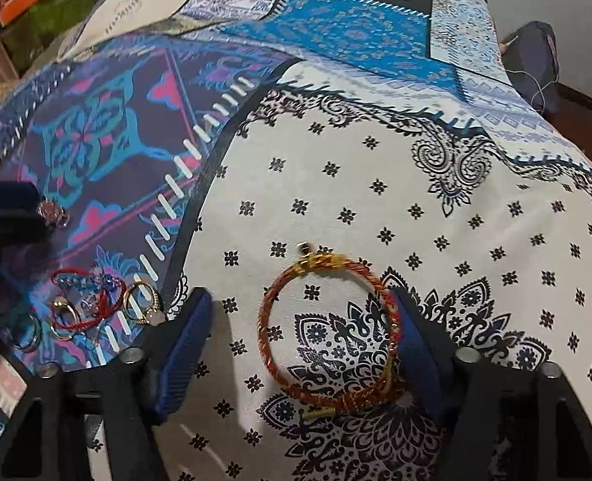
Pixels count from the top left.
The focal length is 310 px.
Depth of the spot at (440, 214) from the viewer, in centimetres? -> 12.8 cm
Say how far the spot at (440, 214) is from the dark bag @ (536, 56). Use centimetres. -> 127.3 cm
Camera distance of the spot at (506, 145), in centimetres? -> 14.4 cm
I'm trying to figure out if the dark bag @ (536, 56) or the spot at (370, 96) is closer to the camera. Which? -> the spot at (370, 96)
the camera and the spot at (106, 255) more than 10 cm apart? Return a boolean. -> true
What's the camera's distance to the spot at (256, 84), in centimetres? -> 16.3 cm
